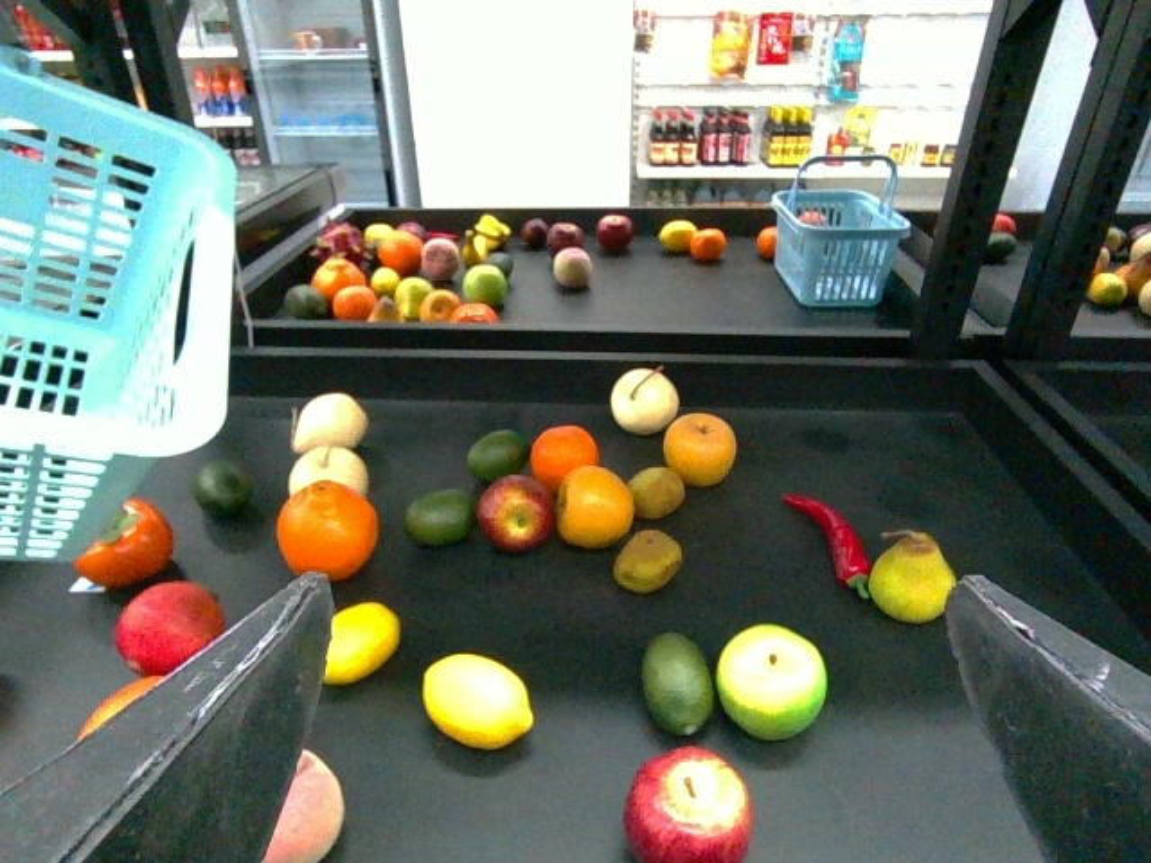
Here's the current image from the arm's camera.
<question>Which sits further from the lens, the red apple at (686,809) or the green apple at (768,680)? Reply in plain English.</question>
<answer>The green apple, it's more distant.</answer>
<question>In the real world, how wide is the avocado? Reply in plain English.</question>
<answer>Probably around 56 mm.</answer>
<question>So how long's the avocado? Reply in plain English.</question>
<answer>It's about 84 mm long.</answer>
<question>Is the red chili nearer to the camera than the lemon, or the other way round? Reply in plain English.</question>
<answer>The lemon is closer.</answer>
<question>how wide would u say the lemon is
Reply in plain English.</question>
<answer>Something like 86 mm.</answer>
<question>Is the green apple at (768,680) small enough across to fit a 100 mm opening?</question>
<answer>yes</answer>
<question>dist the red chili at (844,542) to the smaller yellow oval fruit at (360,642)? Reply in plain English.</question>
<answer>They're about 478 mm apart.</answer>
